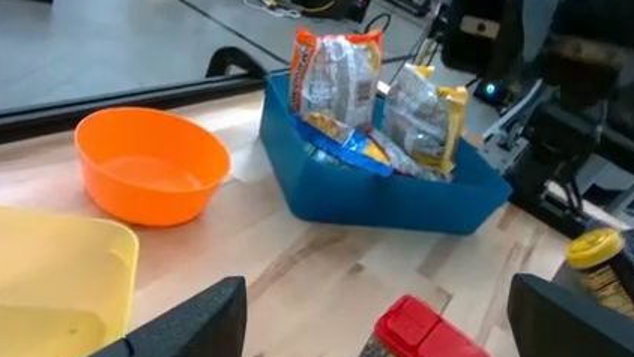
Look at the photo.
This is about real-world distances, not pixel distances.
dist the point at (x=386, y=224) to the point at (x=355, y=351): 17.5 cm
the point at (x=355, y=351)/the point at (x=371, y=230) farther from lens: the point at (x=371, y=230)
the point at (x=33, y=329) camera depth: 28.1 cm
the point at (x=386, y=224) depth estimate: 49.6 cm
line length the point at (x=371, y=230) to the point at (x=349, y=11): 465.6 cm
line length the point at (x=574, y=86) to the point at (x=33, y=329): 36.0 cm
